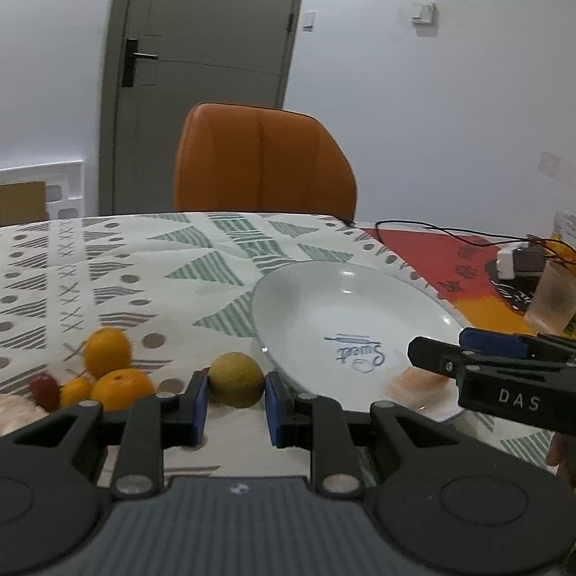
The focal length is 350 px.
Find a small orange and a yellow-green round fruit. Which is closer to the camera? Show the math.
Small orange: pixel (108, 347), depth ≈ 22.1 cm
Yellow-green round fruit: pixel (237, 379), depth ≈ 13.5 cm
Compare the depths: 13.5 < 22.1
Closer: yellow-green round fruit
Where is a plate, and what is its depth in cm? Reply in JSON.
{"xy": [337, 328], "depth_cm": 31.7}
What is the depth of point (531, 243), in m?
0.516
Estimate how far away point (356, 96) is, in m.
1.142
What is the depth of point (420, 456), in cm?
6.3
